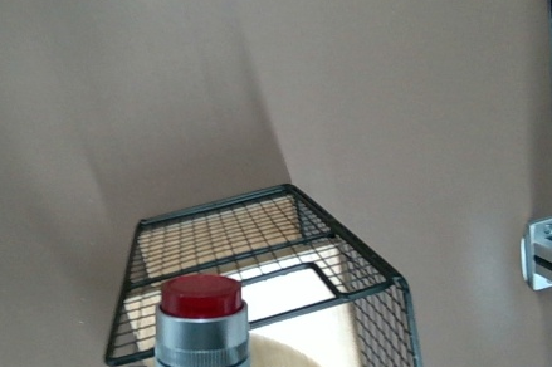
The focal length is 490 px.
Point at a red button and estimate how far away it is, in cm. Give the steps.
Pixel: (199, 295)
Endpoints: (162, 296), (240, 296)
Apparent span = 240 - 162 = 78 px
Actual span ≈ 2.2 cm
Distance = focal length * actual span / apparent span = 490 * 2.2 / 78 = 13.8 cm
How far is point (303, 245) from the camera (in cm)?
33.1
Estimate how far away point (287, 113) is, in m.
0.46
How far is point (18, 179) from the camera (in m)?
0.45
